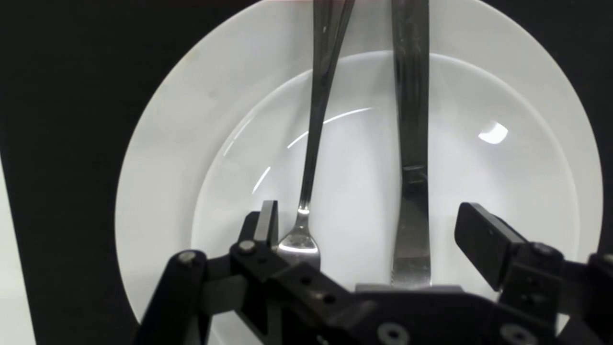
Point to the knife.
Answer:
(412,130)

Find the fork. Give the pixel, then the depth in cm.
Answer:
[314, 138], 16.3 cm

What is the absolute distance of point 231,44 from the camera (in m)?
0.145

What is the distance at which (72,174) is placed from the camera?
0.171 meters

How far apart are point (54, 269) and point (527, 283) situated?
0.219 metres

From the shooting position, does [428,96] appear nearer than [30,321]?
Yes

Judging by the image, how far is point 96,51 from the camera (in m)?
0.161

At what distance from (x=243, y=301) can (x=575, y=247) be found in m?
0.174

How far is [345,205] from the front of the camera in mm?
174

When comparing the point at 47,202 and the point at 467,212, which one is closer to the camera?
the point at 467,212

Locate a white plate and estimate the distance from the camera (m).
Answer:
(158, 158), 0.153 m

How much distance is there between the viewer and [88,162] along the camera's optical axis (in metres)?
0.171

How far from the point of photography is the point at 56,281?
0.182 metres

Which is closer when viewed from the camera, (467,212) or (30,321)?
(467,212)

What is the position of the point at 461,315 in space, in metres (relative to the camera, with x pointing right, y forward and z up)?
(0.039, 0.080, -0.035)

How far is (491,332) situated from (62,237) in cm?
20.1

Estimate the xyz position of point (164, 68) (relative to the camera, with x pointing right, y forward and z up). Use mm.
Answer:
(-68, 164, 52)

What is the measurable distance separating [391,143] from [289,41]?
71mm

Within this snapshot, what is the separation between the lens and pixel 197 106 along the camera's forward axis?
0.494ft

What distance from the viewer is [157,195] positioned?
0.514 ft
